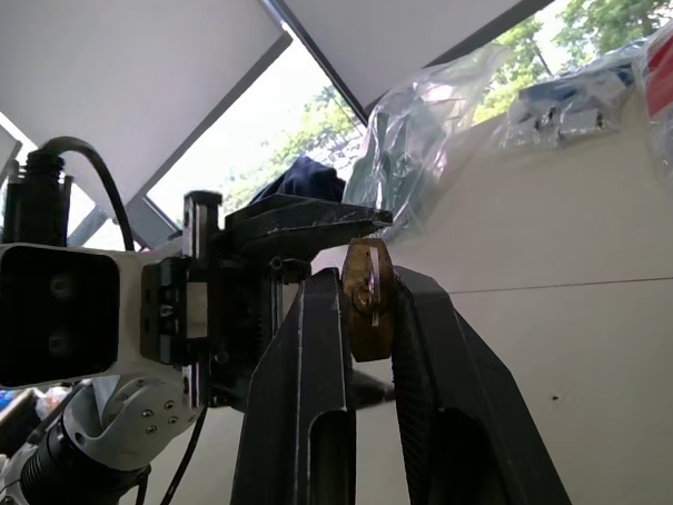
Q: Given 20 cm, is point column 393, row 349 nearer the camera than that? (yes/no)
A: Yes.
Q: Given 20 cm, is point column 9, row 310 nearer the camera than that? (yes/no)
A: Yes.
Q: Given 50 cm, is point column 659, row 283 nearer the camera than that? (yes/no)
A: Yes.
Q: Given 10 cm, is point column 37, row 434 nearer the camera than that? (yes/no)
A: No.
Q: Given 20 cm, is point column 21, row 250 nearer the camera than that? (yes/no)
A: Yes.
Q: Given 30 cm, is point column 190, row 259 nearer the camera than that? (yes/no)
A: Yes.
